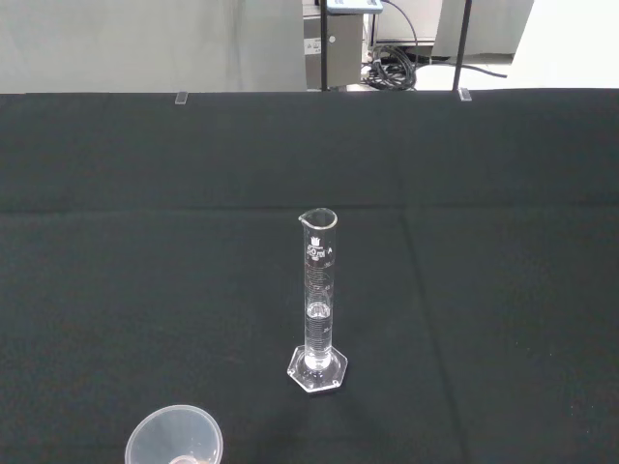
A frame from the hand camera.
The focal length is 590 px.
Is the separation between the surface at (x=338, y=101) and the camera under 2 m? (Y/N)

Y

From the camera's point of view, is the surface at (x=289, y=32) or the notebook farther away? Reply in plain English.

I can't find the notebook in this picture.

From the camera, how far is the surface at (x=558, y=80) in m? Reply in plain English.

In camera coordinates, the surface at (x=558, y=80) has a depth of 1.69 m.

